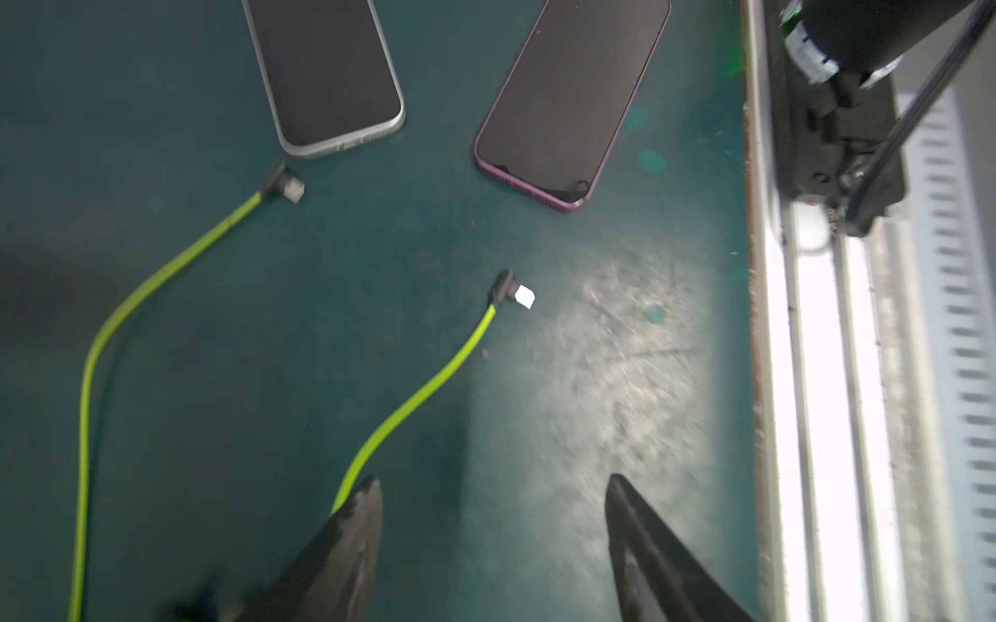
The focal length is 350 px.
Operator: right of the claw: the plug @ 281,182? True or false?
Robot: False.
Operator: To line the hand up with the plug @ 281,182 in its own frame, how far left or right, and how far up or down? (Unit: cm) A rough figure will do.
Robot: 12 centimetres left, then 6 centimetres up.
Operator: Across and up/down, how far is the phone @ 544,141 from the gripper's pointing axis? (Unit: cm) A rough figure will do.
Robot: 3 centimetres right, then 7 centimetres up.
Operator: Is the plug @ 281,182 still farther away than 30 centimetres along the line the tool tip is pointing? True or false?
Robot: False.
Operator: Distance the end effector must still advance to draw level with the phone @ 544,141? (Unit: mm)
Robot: About 156 millimetres.
